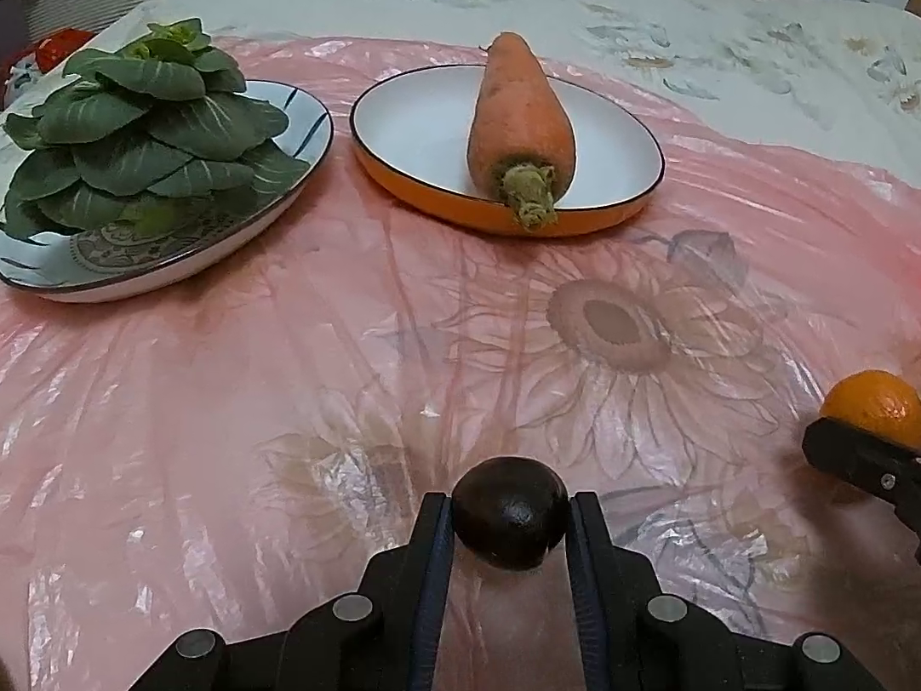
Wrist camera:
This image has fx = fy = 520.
> If the green leaf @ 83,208 stays put and the dark round fruit @ 509,508 is nudged so they separate, which way is the dark round fruit @ 509,508 nudged, right or left, as the camera sees it?
A) left
B) right
B) right
> If you're looking at the green leaf in the image and want to look at the dark round fruit @ 509,508 next, which way do you shift your gaze, right or left?
A) left
B) right
B) right
> If the photo were a map with north at the top, would the dark round fruit @ 509,508 be south of the green leaf?
A) yes
B) no
A) yes
